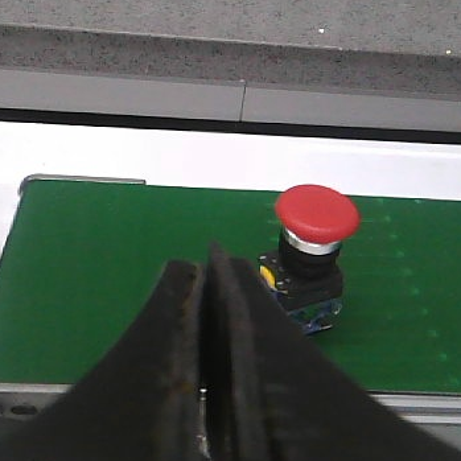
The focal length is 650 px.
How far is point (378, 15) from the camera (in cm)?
61.5
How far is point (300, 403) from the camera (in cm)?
7.1
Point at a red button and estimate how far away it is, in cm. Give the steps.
Pixel: (322, 215)
Edges: (280, 196), (353, 233)
Apparent size = √((353 − 280)² + (233 − 196)²) = 82 px
Real size ≈ 3.8 cm
Distance from the camera = focal length × real size ÷ apparent size = 650 × 3.8 ÷ 82 = 30.1 cm
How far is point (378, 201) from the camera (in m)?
0.429
